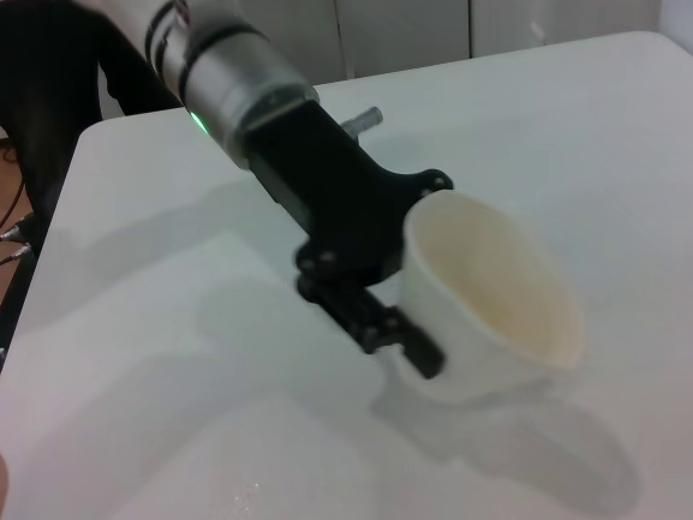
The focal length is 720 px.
[request] Can you tell how far the table @ (646,123) is from the camera, in m?
[reply] Approx. 0.638 m.
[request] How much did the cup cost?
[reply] I can't tell the cup's price from the photo.
[request] How far off is the table @ (646,123) from point (411,501), in m?
[reply] Approx. 0.431 m.
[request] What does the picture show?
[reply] A robot arm with a black gripper is holding a tilted white cup over a white table.
